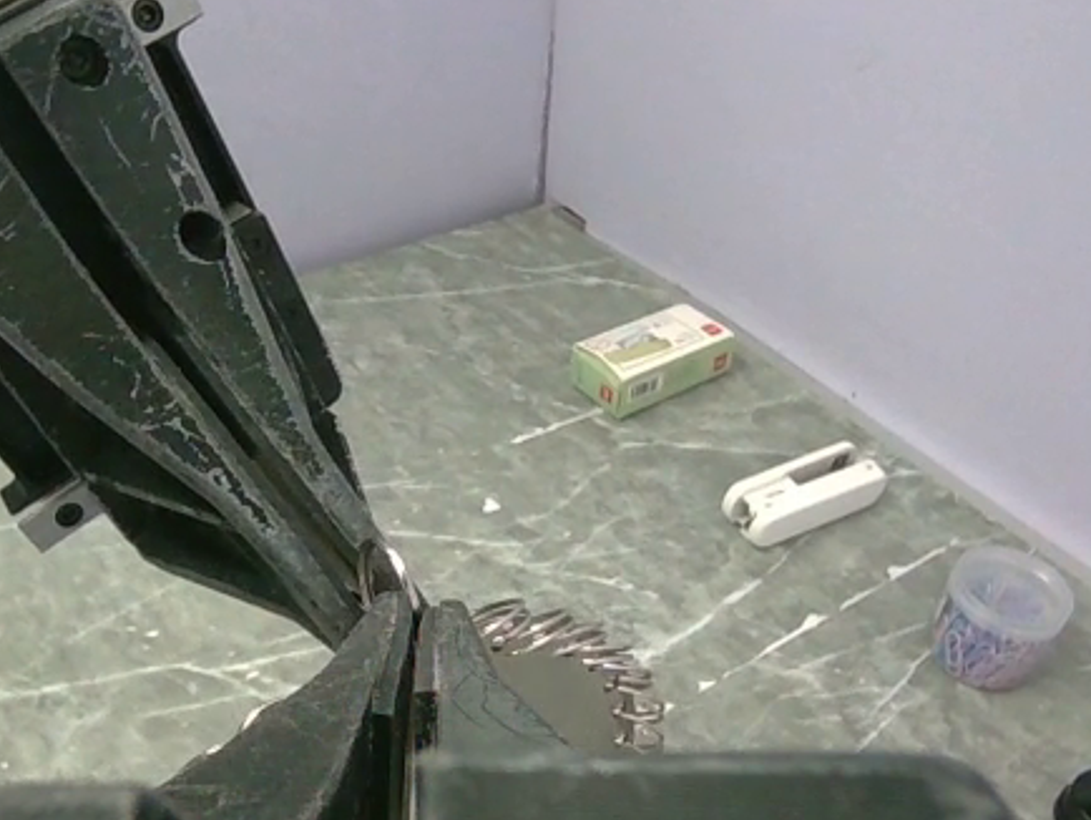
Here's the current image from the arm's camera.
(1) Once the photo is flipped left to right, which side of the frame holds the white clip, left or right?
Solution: left
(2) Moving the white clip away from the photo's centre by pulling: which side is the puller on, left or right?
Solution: right
